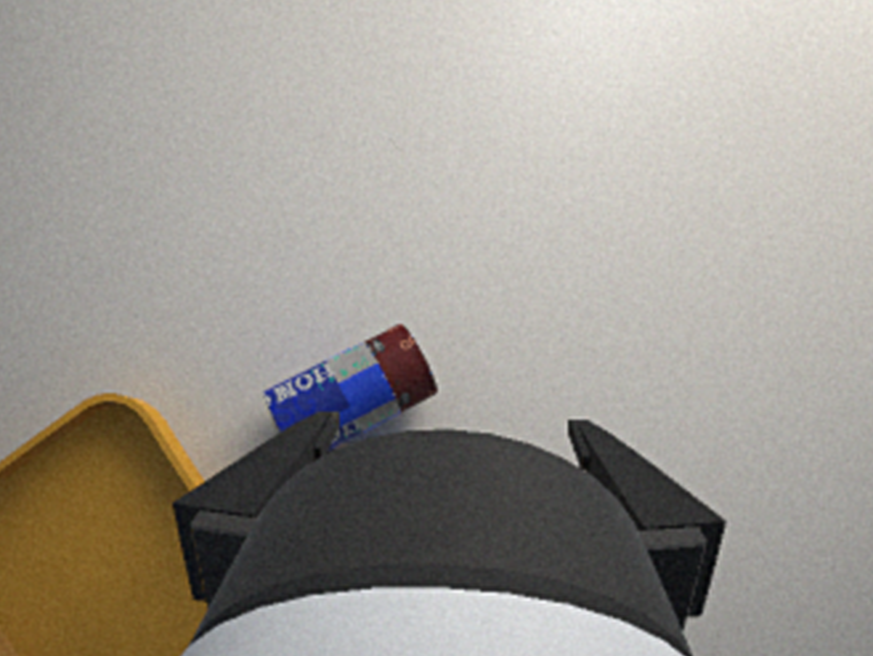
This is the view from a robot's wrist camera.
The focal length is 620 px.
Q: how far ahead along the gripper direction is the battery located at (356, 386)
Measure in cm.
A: 0.8 cm
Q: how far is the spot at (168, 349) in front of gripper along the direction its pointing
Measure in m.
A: 0.025 m
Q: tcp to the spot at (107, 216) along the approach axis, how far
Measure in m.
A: 0.041 m
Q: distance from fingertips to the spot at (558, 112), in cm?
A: 14.1 cm
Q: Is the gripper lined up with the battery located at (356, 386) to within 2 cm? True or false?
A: false
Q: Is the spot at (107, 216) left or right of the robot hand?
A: left
